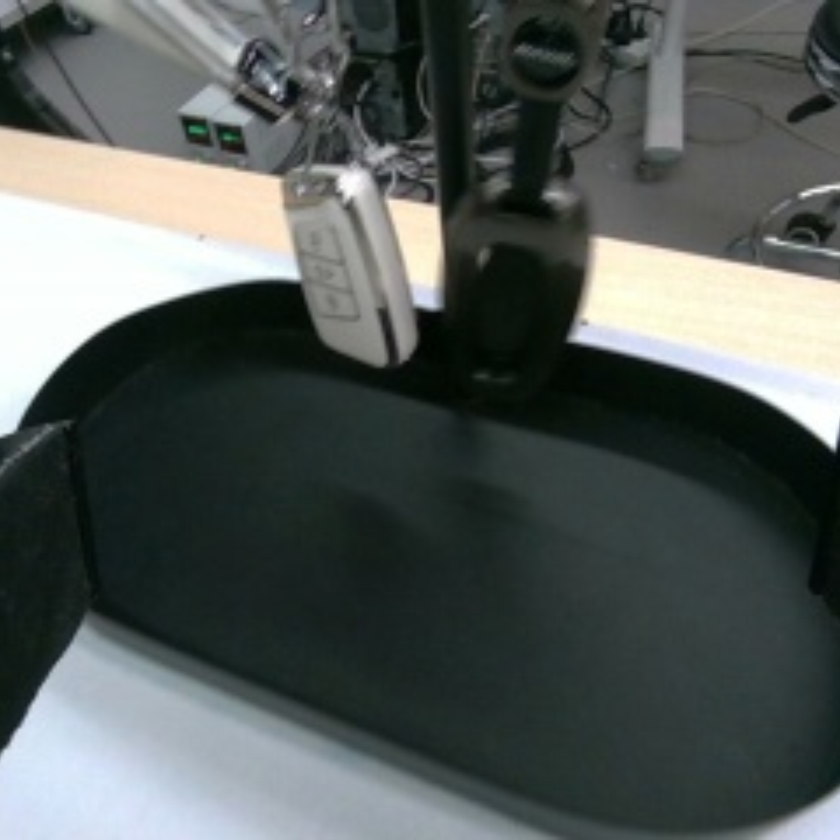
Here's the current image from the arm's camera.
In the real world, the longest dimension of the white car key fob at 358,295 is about 6 centimetres.
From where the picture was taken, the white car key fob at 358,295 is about 22 centimetres away.
